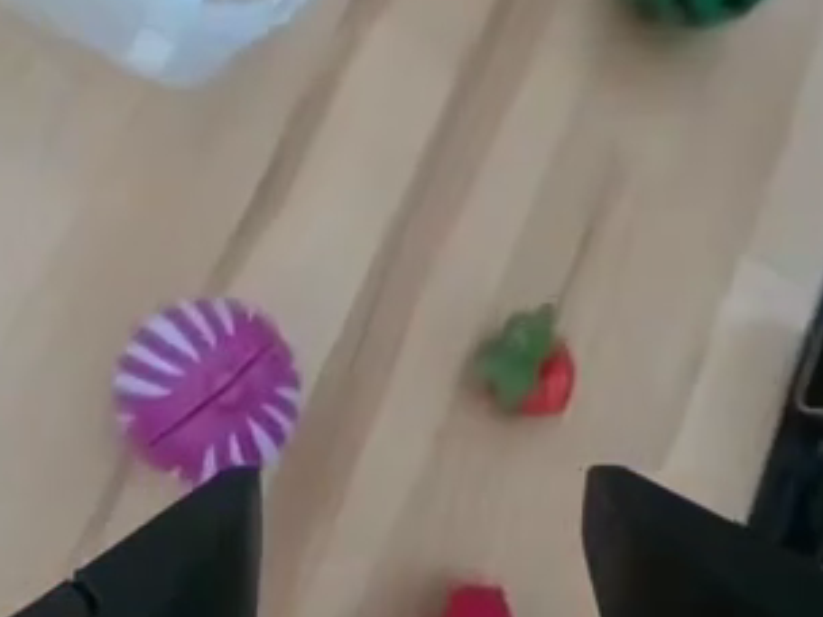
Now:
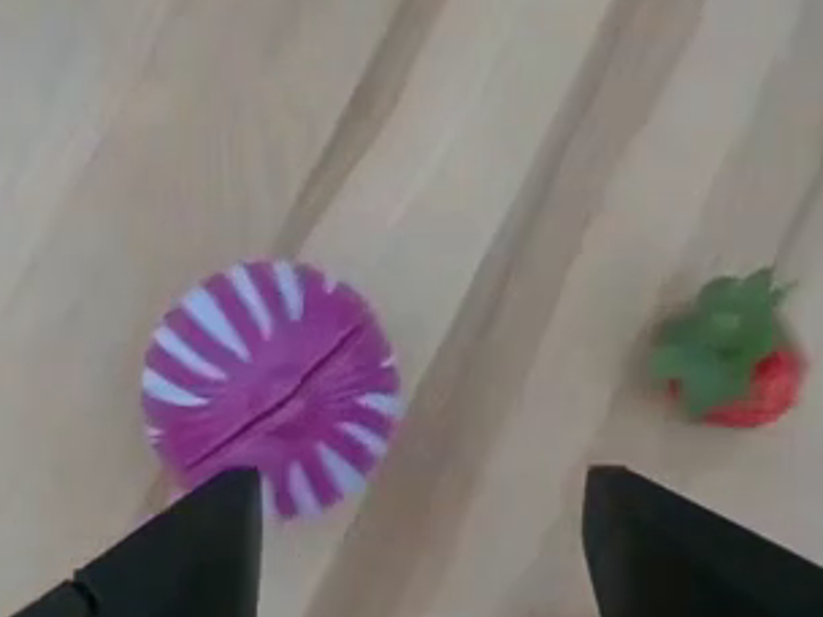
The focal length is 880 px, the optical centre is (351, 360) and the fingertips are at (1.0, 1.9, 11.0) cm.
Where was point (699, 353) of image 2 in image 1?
[509, 363]
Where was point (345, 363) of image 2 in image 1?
[265, 364]
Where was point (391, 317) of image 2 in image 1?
[292, 336]
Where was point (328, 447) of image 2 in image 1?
[255, 422]
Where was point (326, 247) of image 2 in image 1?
[245, 288]
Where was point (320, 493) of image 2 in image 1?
[247, 456]
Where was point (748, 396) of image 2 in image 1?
[540, 393]
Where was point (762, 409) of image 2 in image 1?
[550, 403]
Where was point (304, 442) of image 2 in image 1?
[239, 417]
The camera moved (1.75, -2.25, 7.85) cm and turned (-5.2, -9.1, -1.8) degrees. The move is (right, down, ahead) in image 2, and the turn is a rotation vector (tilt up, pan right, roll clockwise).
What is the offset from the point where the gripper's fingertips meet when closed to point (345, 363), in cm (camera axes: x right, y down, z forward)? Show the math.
Same point in image 1: (265, 364)
Lens distortion: small
Without the rotation = (265, 364) rotated by (5.2, 9.1, 1.8) degrees = (406, 283)
Disparity in y = 283 - 363 = -80 px
Pixels from centre = 283 - 360 = -77 px
Depth = (focal length · move down - pixels from centre · move ahead) / disparity = (880 · (-2.25) - (-77) · 7.85) / (-80) = (-1980 - (-604.45)) / (-80) = -1375.55 / (-80) = 17.2 cm
Right of the camera = (x - centre x) · depth / focal length = (345 - 351) · 17.2 / 880 = -0.1 cm
Down from the camera = (y - centre y) · depth / focal length = (363 - 360) · 17.2 / 880 = 0.1 cm
Offset = (right, down, depth) - fingertips = (-0.1, 0.1, 17.2) - (1.0, 1.9, 11.0) = (-1.1, -1.8, 6.2) cm
Between the fingers? no
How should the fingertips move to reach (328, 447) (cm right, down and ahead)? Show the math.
Same point in image 1: (255, 422)
Lens distortion: small
Without the rotation = (255, 422) rotated by (5.2, 9.1, 1.8) degrees = (395, 341)
Disparity in y = 341 - 447 = -106 px
Pixels from centre = 341 - 360 = -19 px
Depth = (focal length · move down - pixels from centre · move ahead) / disparity = (880 · (-2.25) - (-19) · 7.85) / (-106) = (-1980 - (-149.15)) / (-106) = -1830.85 / (-106) = 17.3 cm
Right of the camera = (x - centre x) · depth / focal length = (328 - 351) · 17.3 / 880 = -0.5 cm
Down from the camera = (y - centre y) · depth / focal length = (447 - 360) · 17.3 / 880 = 1.7 cm
Offset = (right, down, depth) - fingertips = (-0.5, 1.7, 17.3) - (1.0, 1.9, 11.0) = (-1.5, -0.2, 6.3) cm
Between the fingers? no
